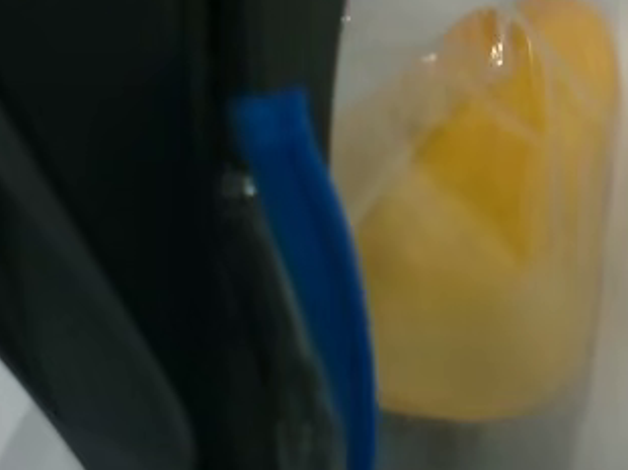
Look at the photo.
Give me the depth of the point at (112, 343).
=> approx. 4.1 inches
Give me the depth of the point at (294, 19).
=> approx. 3.6 inches
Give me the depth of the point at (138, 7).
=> approx. 3.2 inches
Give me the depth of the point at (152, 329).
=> approx. 3.9 inches
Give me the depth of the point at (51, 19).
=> approx. 3.0 inches
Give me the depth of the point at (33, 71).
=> approx. 3.1 inches
